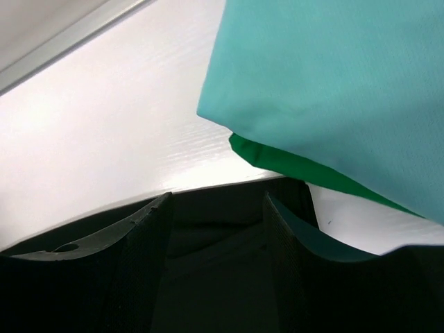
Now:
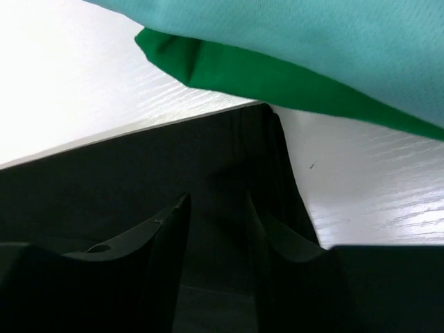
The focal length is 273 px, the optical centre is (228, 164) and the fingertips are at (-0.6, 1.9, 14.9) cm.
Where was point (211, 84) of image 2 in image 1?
[269, 167]
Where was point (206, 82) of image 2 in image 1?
[266, 165]
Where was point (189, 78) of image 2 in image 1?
[255, 162]
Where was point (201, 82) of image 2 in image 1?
[263, 165]
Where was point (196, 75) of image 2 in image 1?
[260, 161]
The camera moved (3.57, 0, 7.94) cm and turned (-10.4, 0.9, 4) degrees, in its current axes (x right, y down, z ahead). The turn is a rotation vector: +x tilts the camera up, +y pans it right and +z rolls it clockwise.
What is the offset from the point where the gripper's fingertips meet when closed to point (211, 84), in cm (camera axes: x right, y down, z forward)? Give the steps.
Match in image 1: (269, 167)
Lens distortion: small
Without the rotation = (269, 167) rotated by (10.4, -0.9, -4) degrees = (264, 114)
Shift in x = 264 - 211 = 53 px
Pixels from centre = 264 - 228 = 36 px
Depth = (focal length * move right - pixels from centre * move ahead) / shift = (273 * 3.57 - 36 * 7.94) / 53 = (974.61 - 285.84) / 53 = 688.77 / 53 = 13.0 cm
Right of the camera = (x - centre x) * depth / focal length = (211 - 228) * 13.0 / 273 = -0.8 cm
Down from the camera = (y - centre y) * depth / focal length = (84 - 164) * 13.0 / 273 = -3.8 cm
Offset = (right, down, depth) - fingertips = (-0.8, -3.8, 13.0) - (-0.6, 1.9, 14.9) = (-0.2, -5.7, -1.9) cm
Would the fingertips close on that exact spot? no
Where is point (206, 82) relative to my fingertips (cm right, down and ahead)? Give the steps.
Match in image 1: (266, 165)
Lens distortion: small
Without the rotation = (266, 165) rotated by (10.4, -0.9, -4) degrees = (260, 112)
Shift in x = 260 - 206 = 54 px
Pixels from centre = 260 - 228 = 32 px
Depth = (focal length * move right - pixels from centre * move ahead) / shift = (273 * 3.57 - 32 * 7.94) / 54 = (974.61 - 254.08) / 54 = 720.53 / 54 = 13.3 cm
Right of the camera = (x - centre x) * depth / focal length = (206 - 228) * 13.3 / 273 = -1.1 cm
Down from the camera = (y - centre y) * depth / focal length = (82 - 164) * 13.3 / 273 = -4.0 cm
Offset = (right, down, depth) - fingertips = (-1.1, -4.0, 13.3) - (-0.6, 1.9, 14.9) = (-0.5, -5.9, -1.6) cm
Would the fingertips close on that exact spot? no
